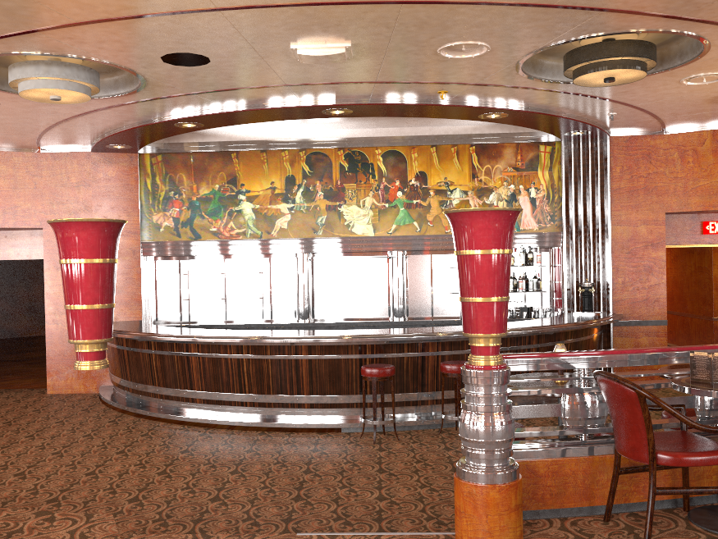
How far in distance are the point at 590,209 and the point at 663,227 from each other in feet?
3.42

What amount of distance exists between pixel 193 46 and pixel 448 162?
550 centimetres

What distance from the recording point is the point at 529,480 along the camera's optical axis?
3.87 metres

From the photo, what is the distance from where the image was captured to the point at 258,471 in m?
6.32

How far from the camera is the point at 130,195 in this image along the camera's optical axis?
1081 centimetres

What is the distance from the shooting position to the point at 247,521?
199 inches

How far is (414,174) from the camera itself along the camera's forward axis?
1078cm

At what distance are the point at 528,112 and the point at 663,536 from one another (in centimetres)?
596

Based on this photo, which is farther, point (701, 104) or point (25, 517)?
point (701, 104)

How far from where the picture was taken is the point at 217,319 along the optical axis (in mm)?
11078

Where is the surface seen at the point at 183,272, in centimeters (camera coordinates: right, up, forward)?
(-269, -5, 1109)

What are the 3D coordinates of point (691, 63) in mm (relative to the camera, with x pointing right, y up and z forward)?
(3114, 1930, 6887)

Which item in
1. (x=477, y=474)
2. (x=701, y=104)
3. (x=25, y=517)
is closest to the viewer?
(x=477, y=474)

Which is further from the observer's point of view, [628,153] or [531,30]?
[628,153]

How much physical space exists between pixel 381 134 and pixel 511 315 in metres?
3.26

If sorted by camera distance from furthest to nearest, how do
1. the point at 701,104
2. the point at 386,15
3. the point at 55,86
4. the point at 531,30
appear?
1. the point at 701,104
2. the point at 55,86
3. the point at 531,30
4. the point at 386,15

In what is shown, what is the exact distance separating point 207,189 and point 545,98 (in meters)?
5.16

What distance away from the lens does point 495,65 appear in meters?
6.77

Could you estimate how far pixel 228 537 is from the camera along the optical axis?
12.0 feet

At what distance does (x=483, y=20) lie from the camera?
5.54 meters

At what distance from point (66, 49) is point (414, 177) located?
5.81 metres

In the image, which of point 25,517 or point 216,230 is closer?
point 25,517

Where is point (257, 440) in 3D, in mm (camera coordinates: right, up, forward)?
(-1047, -1764, 7453)
